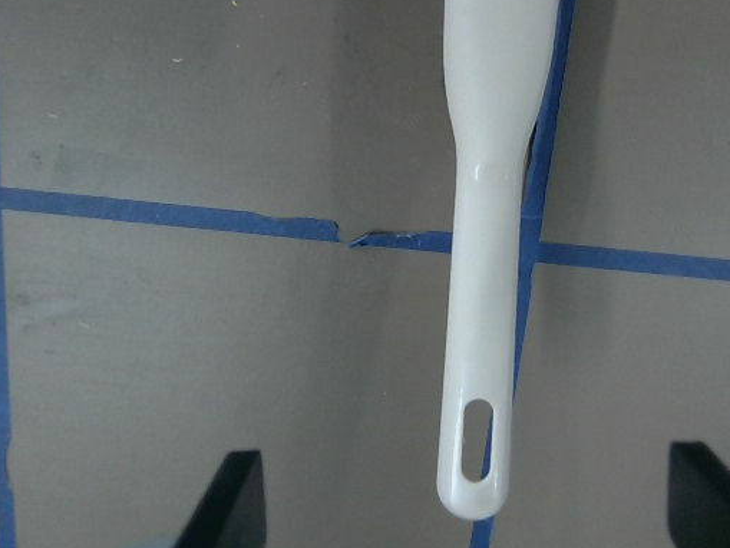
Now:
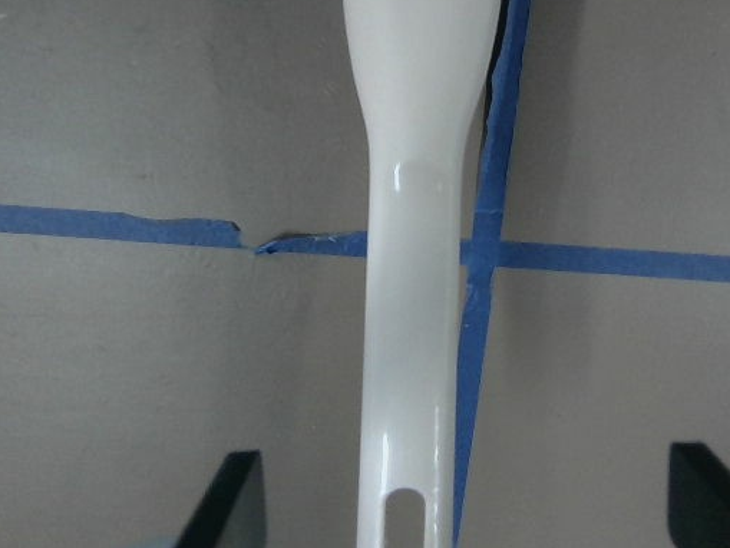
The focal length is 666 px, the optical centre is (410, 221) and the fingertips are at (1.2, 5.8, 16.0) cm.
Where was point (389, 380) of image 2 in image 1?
[470, 321]
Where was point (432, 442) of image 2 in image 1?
[499, 368]
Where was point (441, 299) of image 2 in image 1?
[508, 266]
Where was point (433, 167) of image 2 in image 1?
[505, 167]
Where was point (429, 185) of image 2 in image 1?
[501, 181]
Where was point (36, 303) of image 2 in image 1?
[175, 282]
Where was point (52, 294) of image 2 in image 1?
[188, 276]
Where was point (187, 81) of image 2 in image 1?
[309, 112]
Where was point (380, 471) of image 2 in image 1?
[461, 386]
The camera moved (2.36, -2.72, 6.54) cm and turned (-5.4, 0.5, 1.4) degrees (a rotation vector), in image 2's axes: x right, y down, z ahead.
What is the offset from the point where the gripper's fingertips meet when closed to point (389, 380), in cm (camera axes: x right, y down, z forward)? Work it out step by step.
In image 1: (470, 321)
Lens distortion: small
With the camera's turn undone = (470, 321) rotated by (5.4, -0.5, -1.4) degrees = (465, 256)
Shift in y = 256 - 380 = -124 px
Pixels from centre = 256 - 221 = 35 px
Depth = (focal length * move down - pixels from centre * move ahead) / shift = (666 * (-2.72) - 35 * 6.54) / (-124) = (-1811.52 - 228.9) / (-124) = -2040.42 / (-124) = 16.5 cm
Right of the camera = (x - centre x) * depth / focal length = (389 - 410) * 16.5 / 666 = -0.5 cm
Down from the camera = (y - centre y) * depth / focal length = (380 - 221) * 16.5 / 666 = 3.9 cm
Offset = (right, down, depth) - fingertips = (-0.5, 3.9, 16.5) - (1.2, 5.8, 16.0) = (-1.7, -1.9, 0.5) cm
Between the fingers? no
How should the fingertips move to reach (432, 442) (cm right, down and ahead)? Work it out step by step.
In image 1: (499, 368)
Lens distortion: small
With the camera's turn undone = (499, 368) rotated by (5.4, -0.5, -1.4) degrees = (494, 301)
Shift in y = 301 - 442 = -141 px
Pixels from centre = 301 - 221 = 80 px
Depth = (focal length * move down - pixels from centre * move ahead) / shift = (666 * (-2.72) - 80 * 6.54) / (-141) = (-1811.52 - 523.2) / (-141) = -2334.72 / (-141) = 16.6 cm
Right of the camera = (x - centre x) * depth / focal length = (432 - 410) * 16.6 / 666 = 0.5 cm
Down from the camera = (y - centre y) * depth / focal length = (442 - 221) * 16.6 / 666 = 5.5 cm
Offset = (right, down, depth) - fingertips = (0.5, 5.5, 16.6) - (1.2, 5.8, 16.0) = (-0.7, -0.3, 0.6) cm
Between the fingers? yes
